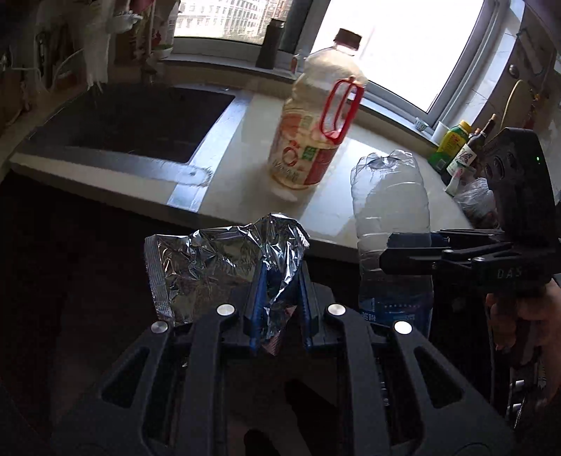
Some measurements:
the counter at pixel (x=347, y=211) camera range	13.6 in
the large oil bottle at pixel (x=315, y=119) camera distance	9.9 in
farther-by the dark sink at pixel (x=140, y=119) vs the crumpled silver foil wrapper at pixel (x=224, y=266)	9.6 in
point-to-point distance the large oil bottle at pixel (x=315, y=119)–the crumpled silver foil wrapper at pixel (x=224, y=266)	8.4 in
foreground pick, the point at (x=338, y=39) vs the thermos at pixel (x=270, y=44)	the point at (x=338, y=39)
foreground pick, the point at (x=220, y=190) vs the point at (x=197, y=102)	the point at (x=220, y=190)
distance from camera to the point at (x=230, y=152)	14.3 in
excess range of the point at (x=407, y=102) relative to the point at (x=290, y=208)	15.6 in
